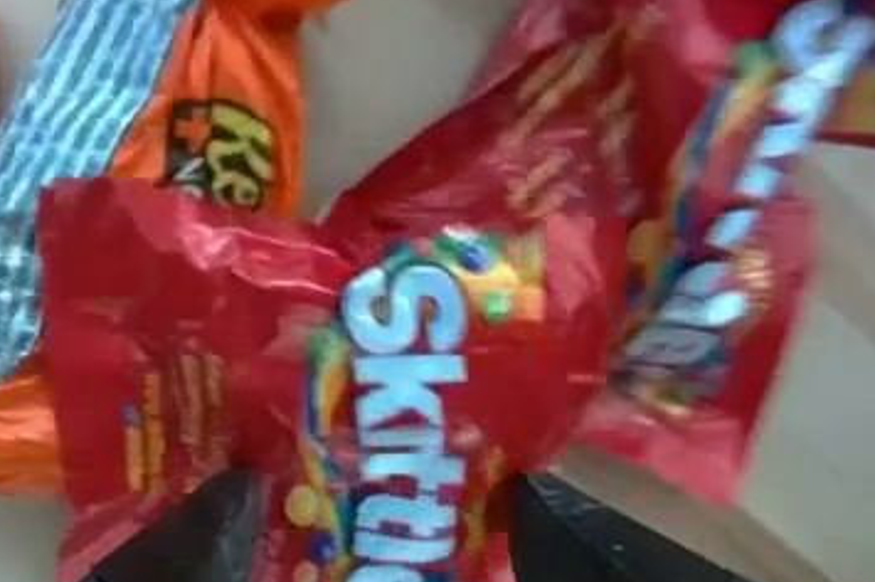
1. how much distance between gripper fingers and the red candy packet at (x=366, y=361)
Approximately 27 mm
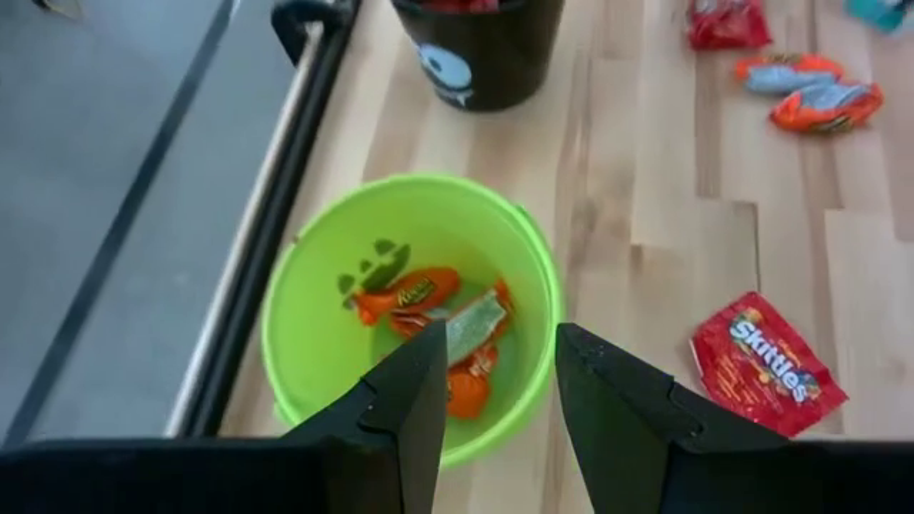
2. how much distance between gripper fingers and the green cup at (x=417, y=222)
Approximately 184 mm
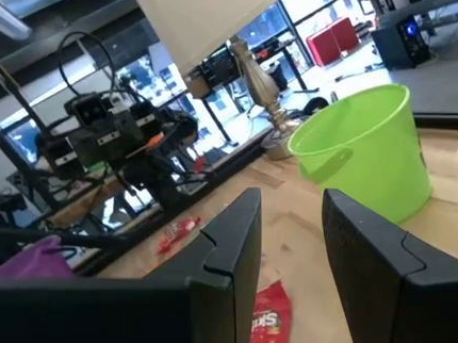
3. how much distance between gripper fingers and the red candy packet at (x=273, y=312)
Approximately 267 mm
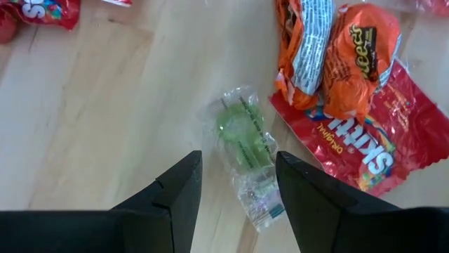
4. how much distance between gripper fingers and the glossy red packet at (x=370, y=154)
Approximately 72 mm
